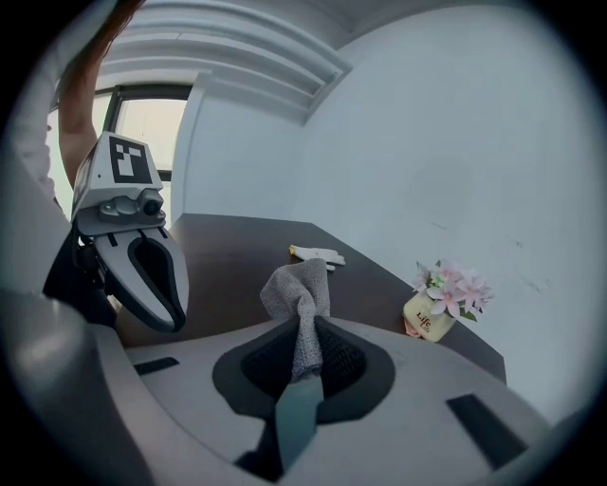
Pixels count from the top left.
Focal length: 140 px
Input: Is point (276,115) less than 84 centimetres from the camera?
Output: No
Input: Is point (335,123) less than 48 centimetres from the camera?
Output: No
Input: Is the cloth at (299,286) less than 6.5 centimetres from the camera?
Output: No
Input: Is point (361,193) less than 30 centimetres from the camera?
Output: No
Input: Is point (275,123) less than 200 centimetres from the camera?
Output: Yes
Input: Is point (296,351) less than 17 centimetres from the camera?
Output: Yes
